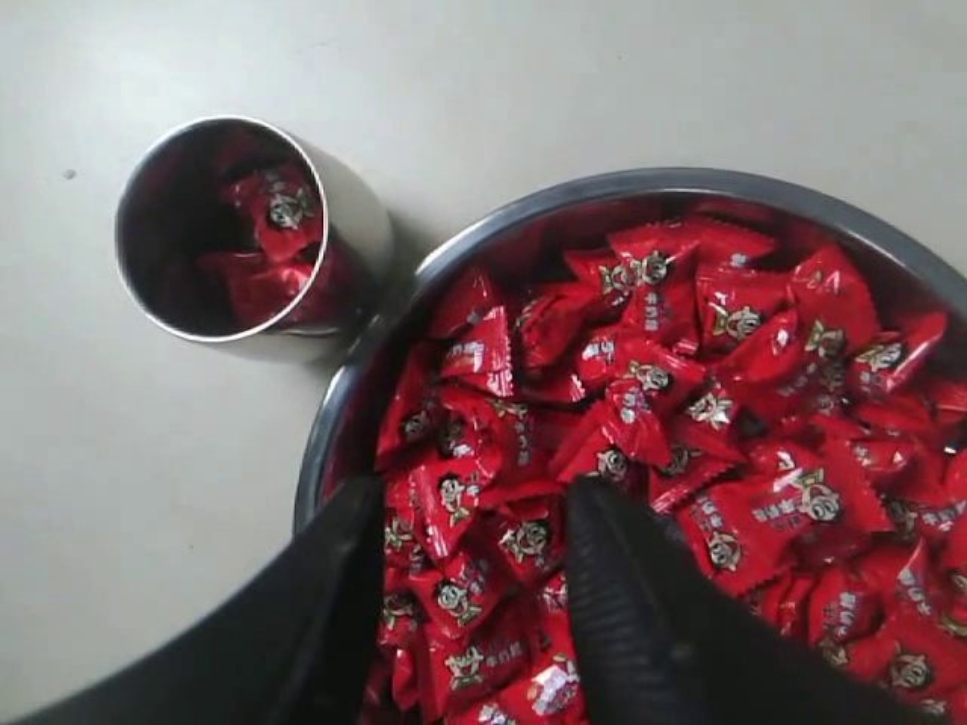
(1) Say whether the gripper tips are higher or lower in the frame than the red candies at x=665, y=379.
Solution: lower
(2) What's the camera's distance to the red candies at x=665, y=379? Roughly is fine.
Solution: approximately 230 millimetres
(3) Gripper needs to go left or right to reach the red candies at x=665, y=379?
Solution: right
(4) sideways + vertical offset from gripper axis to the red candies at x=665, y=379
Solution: right by 59 millimetres, then down by 23 millimetres
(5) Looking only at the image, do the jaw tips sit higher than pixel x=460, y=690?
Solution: yes
